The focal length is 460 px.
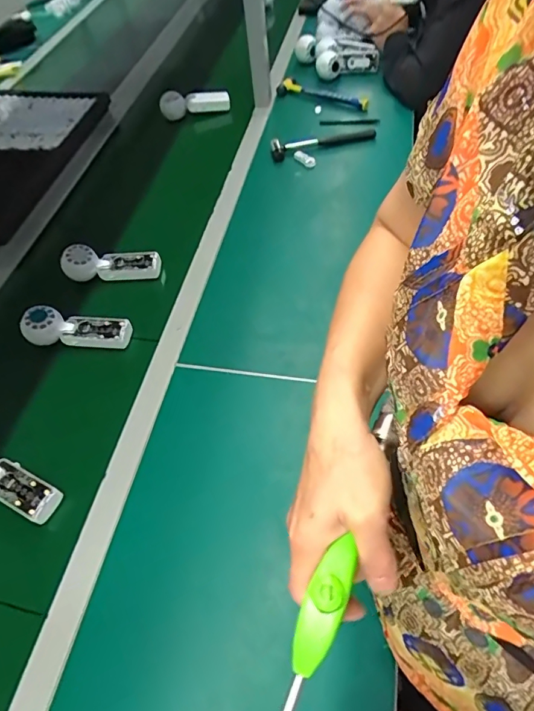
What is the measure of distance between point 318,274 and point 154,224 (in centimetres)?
59.0

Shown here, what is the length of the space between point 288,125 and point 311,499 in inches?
42.26

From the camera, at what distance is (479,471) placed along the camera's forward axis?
7.99 inches

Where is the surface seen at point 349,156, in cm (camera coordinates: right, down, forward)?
(18.5, -44.7, 102.5)

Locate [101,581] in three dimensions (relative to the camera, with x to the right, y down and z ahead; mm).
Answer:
(-194, 264, 537)

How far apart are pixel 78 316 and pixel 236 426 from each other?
0.333 meters

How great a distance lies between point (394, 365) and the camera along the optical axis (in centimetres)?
26.2

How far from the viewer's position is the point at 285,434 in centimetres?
64.2

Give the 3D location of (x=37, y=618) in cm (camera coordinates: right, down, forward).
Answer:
(-26.7, 30.6, 53.6)

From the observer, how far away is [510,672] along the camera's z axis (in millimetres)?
336

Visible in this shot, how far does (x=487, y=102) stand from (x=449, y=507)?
18.5 centimetres

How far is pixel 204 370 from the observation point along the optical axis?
71.9 centimetres

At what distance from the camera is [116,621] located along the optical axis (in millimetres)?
519

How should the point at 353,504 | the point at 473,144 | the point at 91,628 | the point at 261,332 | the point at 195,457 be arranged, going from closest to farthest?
the point at 473,144 → the point at 353,504 → the point at 91,628 → the point at 195,457 → the point at 261,332

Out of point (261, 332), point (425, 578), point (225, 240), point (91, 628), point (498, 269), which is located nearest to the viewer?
point (498, 269)

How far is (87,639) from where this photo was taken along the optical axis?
50.9cm

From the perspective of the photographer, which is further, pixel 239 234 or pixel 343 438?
pixel 239 234

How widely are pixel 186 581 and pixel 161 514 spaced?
86 millimetres

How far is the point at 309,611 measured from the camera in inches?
9.97

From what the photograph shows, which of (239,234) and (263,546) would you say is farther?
(239,234)

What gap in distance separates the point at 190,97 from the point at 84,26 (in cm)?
115.6

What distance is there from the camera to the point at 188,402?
686 mm

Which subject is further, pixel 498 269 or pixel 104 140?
pixel 104 140
